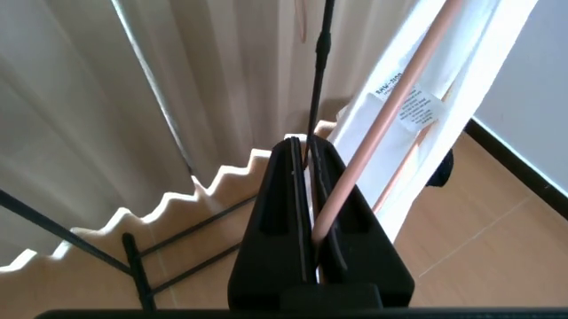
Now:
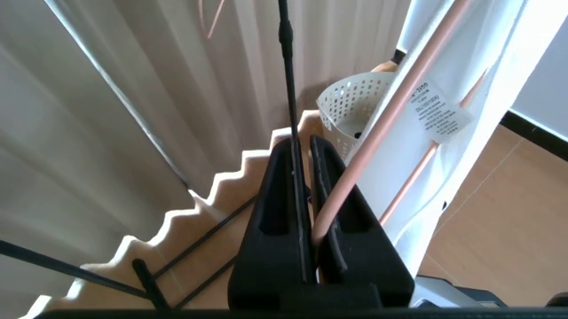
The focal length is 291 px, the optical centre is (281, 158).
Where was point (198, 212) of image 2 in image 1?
[196, 199]
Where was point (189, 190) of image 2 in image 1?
[192, 176]
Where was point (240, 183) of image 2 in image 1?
[243, 180]
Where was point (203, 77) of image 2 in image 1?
[231, 68]
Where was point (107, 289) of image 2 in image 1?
[92, 257]
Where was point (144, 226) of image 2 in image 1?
[140, 201]
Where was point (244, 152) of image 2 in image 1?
[253, 150]
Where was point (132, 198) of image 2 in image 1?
[136, 172]
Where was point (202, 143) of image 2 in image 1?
[215, 132]
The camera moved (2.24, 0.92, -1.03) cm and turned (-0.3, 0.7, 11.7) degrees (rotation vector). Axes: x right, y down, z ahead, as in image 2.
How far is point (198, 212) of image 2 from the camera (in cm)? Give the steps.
Same point in image 1: (196, 199)
Lens distortion: small
With the camera's turn undone = (196, 199) rotated by (0.3, -0.7, -11.7) degrees = (202, 214)
Disparity in x = 202 − 198 = 4 px, too small to triangulate
Estimated depth ≈ 134.5 cm
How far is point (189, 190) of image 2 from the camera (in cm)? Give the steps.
Same point in image 1: (192, 176)
Lens distortion: small
With the camera's turn undone = (192, 176) rotated by (0.3, -0.7, -11.7) degrees = (194, 193)
Disparity in x = 194 − 189 = 5 px, too small to triangulate
Estimated depth ≈ 126.0 cm
